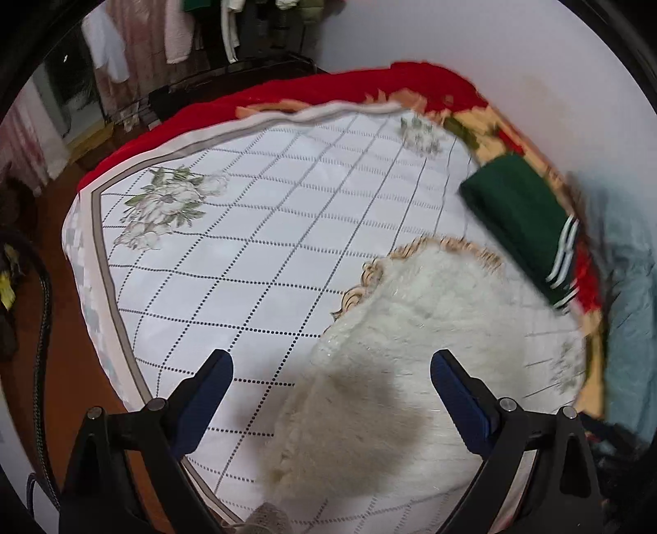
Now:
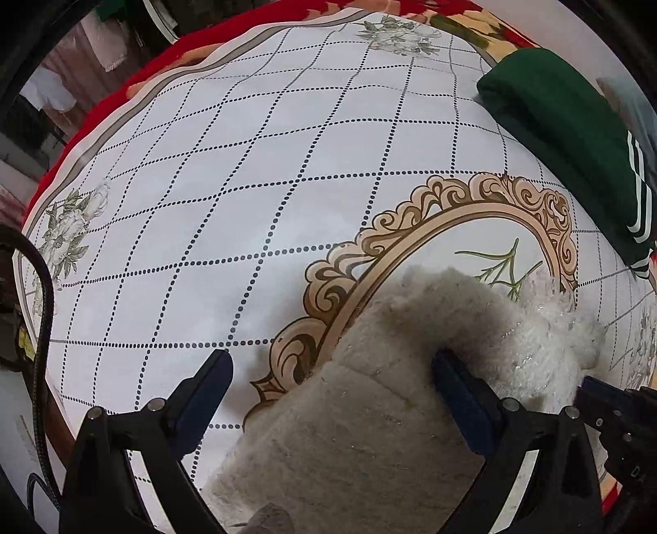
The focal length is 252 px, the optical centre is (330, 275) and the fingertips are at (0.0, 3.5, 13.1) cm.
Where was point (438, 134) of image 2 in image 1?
[430, 214]
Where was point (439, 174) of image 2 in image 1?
[427, 235]
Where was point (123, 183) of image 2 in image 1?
[243, 183]
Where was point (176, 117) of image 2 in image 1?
[284, 154]
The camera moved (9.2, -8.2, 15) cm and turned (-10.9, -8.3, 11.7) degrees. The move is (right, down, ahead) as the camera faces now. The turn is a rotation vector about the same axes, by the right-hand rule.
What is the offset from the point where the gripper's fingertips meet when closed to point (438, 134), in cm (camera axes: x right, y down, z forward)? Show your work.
Match in image 1: (430, 214)
Lens distortion: too large to triangulate
Depth ~ 18.1 cm
Right of the camera ~ 9.5 cm
Down from the camera ~ -12.4 cm
Offset = (right, down, depth) - fingertips = (9.5, -12.4, 18.1) - (0.0, 3.5, 13.1) = (9.5, -15.9, 5.0) cm
Is that point where the fingertips would close? no
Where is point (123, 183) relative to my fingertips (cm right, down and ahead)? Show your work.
Match in image 1: (243, 183)
Lens distortion: too large to triangulate
Depth ~ 17.1 cm
Right of the camera ~ -20.3 cm
Down from the camera ~ -9.0 cm
Offset = (right, down, depth) - fingertips = (-20.3, -9.0, 17.1) - (0.0, 3.5, 13.1) = (-20.3, -12.5, 4.0) cm
Is that point where the fingertips would close? no
